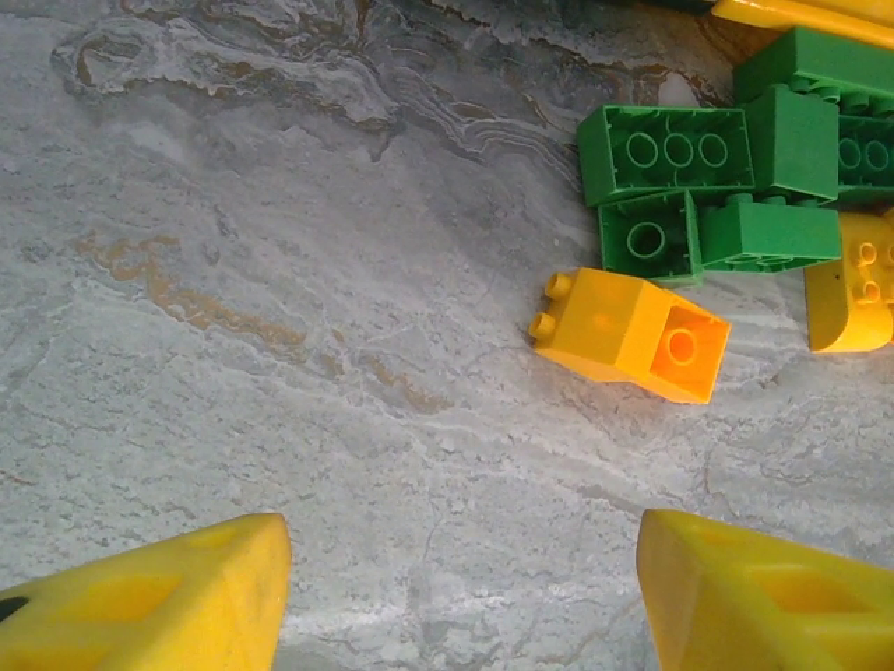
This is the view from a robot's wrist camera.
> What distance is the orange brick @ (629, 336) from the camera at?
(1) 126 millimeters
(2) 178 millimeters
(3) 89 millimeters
2
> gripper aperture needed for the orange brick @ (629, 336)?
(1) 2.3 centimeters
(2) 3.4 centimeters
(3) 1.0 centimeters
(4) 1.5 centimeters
2
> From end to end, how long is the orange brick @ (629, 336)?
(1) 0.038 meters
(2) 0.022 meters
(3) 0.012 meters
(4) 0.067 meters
4
